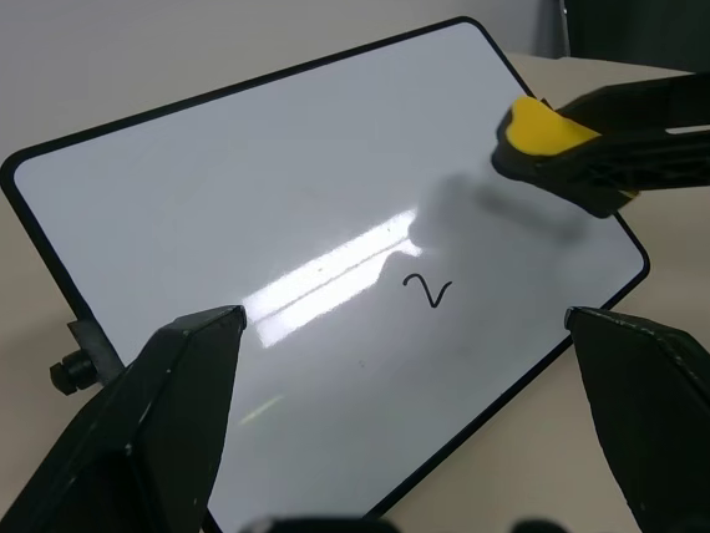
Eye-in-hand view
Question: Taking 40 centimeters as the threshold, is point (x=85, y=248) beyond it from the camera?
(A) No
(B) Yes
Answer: (A) No

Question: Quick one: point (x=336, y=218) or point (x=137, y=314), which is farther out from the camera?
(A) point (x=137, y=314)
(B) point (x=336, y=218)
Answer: (B) point (x=336, y=218)

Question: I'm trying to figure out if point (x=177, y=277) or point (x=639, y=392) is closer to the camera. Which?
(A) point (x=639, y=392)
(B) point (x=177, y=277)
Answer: (A) point (x=639, y=392)

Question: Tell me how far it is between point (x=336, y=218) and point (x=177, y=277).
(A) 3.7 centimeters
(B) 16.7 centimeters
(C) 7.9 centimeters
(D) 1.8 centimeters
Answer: (C) 7.9 centimeters

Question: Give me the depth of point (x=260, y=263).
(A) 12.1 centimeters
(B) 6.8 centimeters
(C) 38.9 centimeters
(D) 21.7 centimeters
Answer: (D) 21.7 centimeters

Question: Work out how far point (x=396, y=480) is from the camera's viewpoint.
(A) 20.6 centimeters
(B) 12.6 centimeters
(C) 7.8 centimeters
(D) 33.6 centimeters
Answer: (A) 20.6 centimeters

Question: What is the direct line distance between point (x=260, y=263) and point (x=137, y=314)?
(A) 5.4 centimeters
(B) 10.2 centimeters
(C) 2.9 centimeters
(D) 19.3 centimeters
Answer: (A) 5.4 centimeters

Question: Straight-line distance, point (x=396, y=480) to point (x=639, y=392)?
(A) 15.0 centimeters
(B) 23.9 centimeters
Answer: (A) 15.0 centimeters

